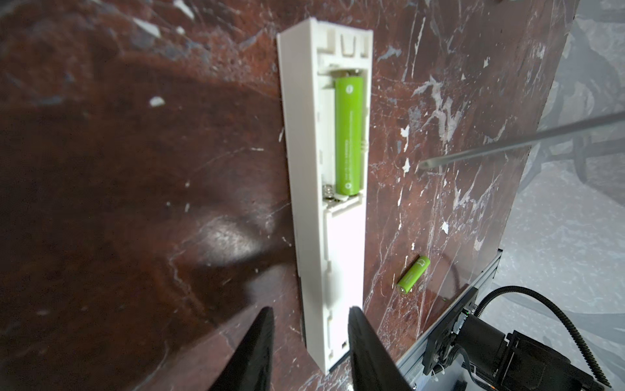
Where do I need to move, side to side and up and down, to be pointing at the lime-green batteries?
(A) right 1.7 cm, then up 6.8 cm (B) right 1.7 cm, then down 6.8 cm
(A) right 1.7 cm, then up 6.8 cm
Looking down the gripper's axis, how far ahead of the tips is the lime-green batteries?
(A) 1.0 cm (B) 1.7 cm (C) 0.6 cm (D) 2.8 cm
(D) 2.8 cm
